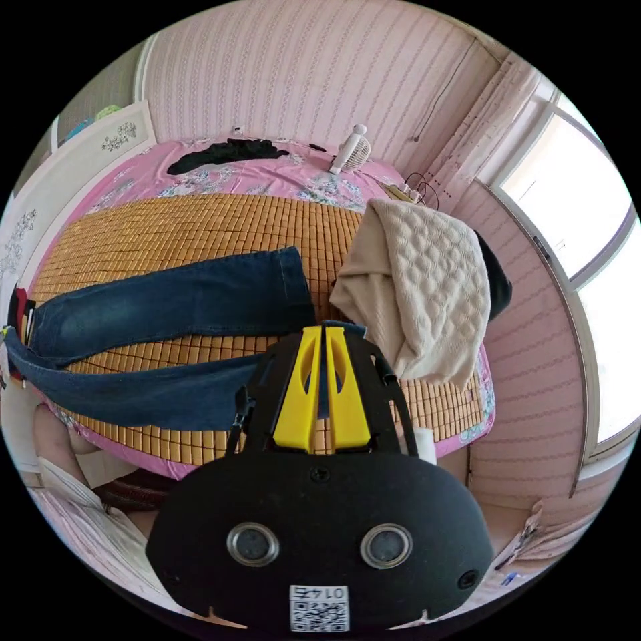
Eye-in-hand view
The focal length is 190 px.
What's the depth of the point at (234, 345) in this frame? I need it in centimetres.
37.2
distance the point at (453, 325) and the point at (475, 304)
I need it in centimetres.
5.8
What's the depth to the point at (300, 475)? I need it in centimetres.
4.3
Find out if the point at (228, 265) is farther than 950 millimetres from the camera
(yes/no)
No.
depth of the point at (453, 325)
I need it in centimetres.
26.0
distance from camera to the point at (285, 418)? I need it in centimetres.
6.5
